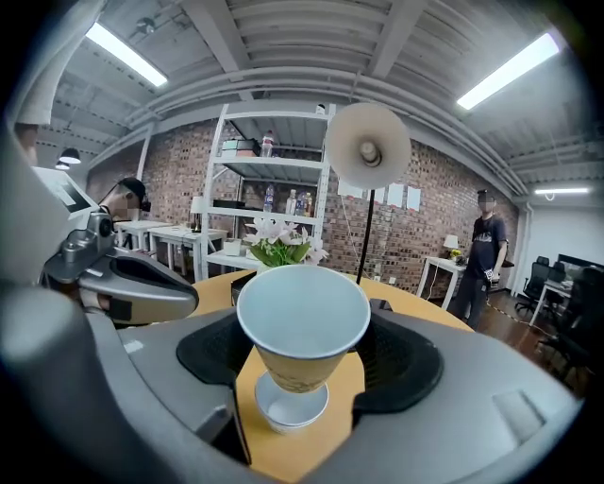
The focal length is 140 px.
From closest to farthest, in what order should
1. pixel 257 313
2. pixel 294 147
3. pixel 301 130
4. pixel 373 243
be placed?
pixel 257 313 < pixel 301 130 < pixel 294 147 < pixel 373 243

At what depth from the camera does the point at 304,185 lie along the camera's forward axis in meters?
1.558

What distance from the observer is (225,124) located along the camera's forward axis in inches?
58.06

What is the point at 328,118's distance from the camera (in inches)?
35.29

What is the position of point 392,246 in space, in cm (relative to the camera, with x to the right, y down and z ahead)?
(109.8, 10.2, 161.1)

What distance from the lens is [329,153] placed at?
231mm

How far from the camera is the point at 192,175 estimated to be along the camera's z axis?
1.563 m

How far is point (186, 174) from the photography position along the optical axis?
61.43 inches

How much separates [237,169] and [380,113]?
4.613 ft

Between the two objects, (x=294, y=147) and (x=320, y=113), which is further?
(x=294, y=147)

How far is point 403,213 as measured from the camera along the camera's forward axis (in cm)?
155.4

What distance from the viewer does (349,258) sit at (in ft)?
5.417

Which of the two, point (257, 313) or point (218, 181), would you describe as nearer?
point (257, 313)

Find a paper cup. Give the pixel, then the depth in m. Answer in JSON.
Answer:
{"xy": [302, 317], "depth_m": 0.098}

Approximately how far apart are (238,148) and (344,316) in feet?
4.255

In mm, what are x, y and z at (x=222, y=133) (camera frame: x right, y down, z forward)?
(-1102, -1400, 1495)

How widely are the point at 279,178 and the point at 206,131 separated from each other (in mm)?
1385

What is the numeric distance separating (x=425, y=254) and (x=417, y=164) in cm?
123.2
